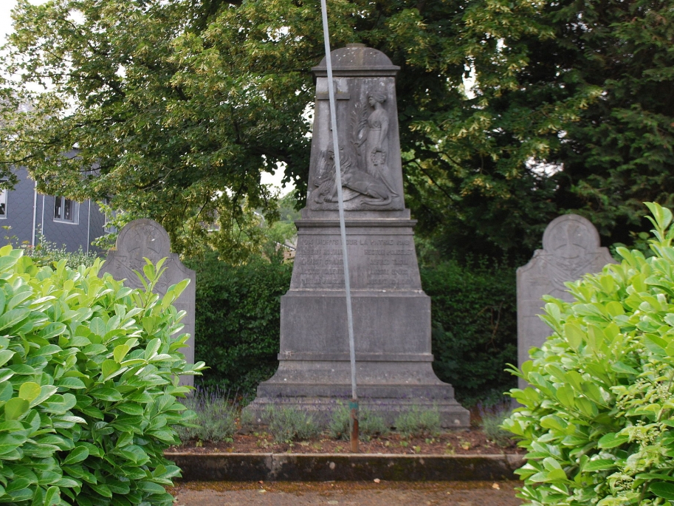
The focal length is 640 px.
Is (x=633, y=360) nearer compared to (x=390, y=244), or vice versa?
(x=633, y=360)

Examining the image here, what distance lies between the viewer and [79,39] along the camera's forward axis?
11832 millimetres

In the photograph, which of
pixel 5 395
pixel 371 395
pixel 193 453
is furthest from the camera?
pixel 371 395

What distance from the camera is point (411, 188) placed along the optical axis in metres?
12.7

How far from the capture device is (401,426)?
6.54 metres

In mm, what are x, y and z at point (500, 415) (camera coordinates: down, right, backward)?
(1805, 1821, -7119)

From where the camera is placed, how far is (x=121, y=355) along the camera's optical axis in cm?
245

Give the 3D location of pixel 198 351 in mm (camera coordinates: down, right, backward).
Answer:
(1519, -2148, -9875)

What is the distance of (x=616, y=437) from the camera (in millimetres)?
2281

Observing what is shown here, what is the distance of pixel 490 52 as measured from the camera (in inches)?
394

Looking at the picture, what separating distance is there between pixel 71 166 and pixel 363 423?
8.53 meters

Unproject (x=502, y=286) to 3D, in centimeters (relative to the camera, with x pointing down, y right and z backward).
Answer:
(54, 263, -1019)

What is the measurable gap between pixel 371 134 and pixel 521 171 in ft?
12.8

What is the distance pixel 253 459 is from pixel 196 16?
9921 millimetres

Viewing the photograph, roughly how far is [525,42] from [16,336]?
1058 cm

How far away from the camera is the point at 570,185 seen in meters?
11.2

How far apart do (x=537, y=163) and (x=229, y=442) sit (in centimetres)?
769

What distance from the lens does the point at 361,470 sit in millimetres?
5568

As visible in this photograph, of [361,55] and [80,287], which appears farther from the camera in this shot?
[361,55]

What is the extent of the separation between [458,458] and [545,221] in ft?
19.9

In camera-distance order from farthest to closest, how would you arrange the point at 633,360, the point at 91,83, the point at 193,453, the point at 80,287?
1. the point at 91,83
2. the point at 193,453
3. the point at 80,287
4. the point at 633,360

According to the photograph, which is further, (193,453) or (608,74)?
(608,74)

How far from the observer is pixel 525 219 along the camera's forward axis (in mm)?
10907
